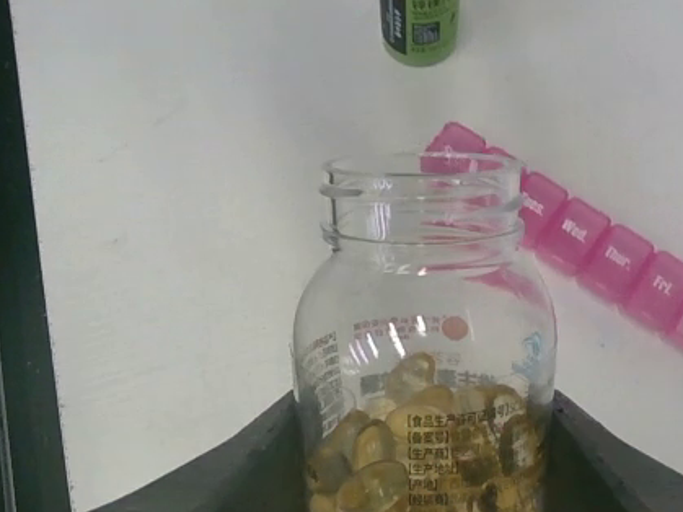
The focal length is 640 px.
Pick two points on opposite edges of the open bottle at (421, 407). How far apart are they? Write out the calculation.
Real span: about 4.8 cm
Endpoints: (299, 404), (549, 411)
Apparent span = sqrt((549 - 299)^2 + (411 - 404)^2) = 250 px
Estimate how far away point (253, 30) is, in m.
0.418
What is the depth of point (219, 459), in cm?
10.0
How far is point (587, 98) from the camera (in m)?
0.409
